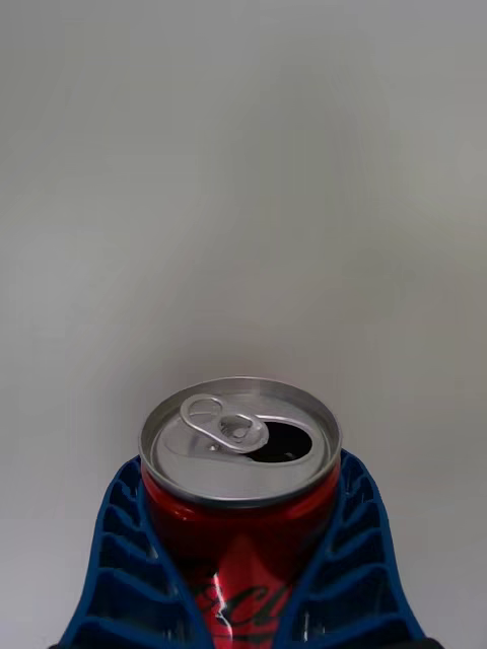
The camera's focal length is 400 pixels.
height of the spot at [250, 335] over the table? roughly 0.000 m
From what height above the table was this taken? roughly 0.137 m
